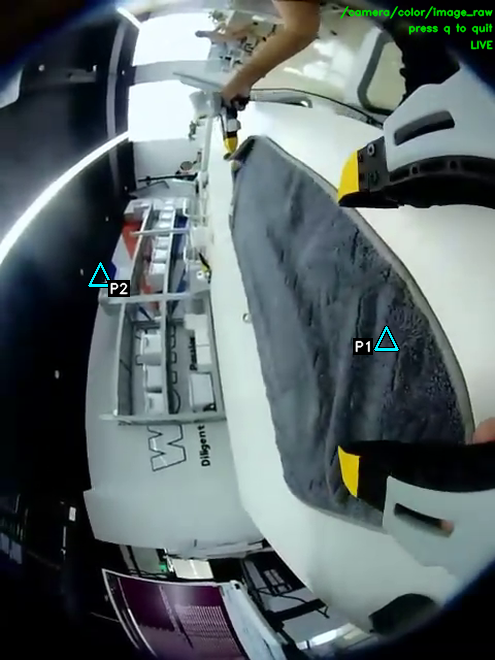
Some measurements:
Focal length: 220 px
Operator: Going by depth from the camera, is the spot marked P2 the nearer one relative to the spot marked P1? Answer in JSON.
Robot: {"answer": false}
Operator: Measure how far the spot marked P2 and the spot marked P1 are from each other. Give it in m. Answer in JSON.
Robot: {"answer_m": 4.258}
